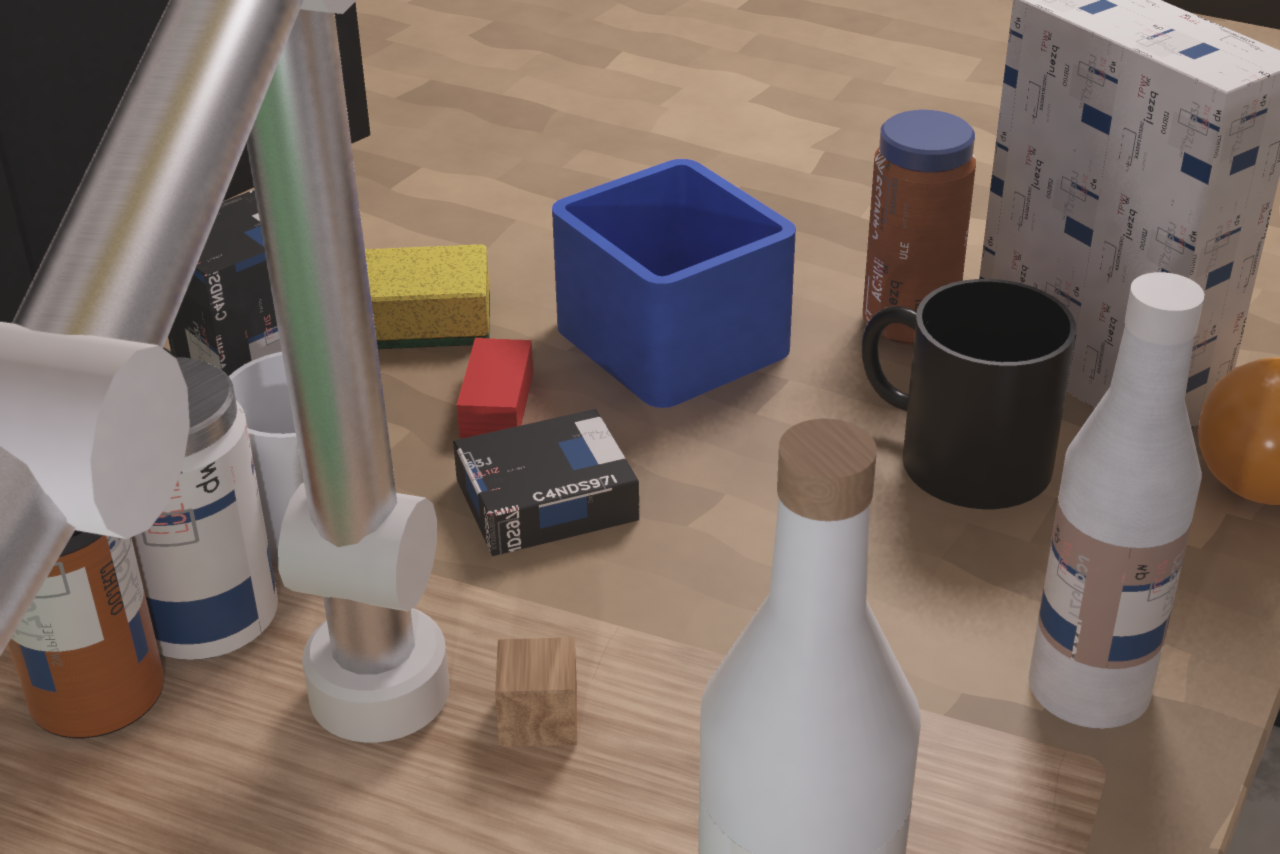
Which is the more faraway one, the bin at <685, 309> or the bottle at <1122, 520>? Reply in plain English.
the bin

how far is the sponge at <429, 295> from the jar at <918, 212> in real life
Roughly is fine. Reply in plain English.
12 in or so.

I'm wondering how far the bin at <685, 309> is from the bottle at <1122, 520>. Roughly is fine. Reply in plain English.
That's roughly 13 in.

Depth of the sponge at <429, 295> from the viewer? Roughly is fine. Reply in plain English.
Roughly 43 in.

depth from camera for the spot at <576, 281>
Roughly is fine. Reply in plain English.
That's 43 in.

